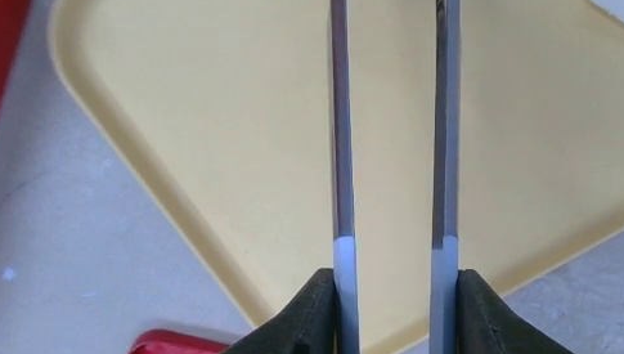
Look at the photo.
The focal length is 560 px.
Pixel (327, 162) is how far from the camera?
26.9 cm.
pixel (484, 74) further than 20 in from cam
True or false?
False.
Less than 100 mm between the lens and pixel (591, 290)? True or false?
False.
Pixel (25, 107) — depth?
27.0 cm.
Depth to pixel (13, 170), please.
27.8 cm.
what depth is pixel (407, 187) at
27.0 cm.
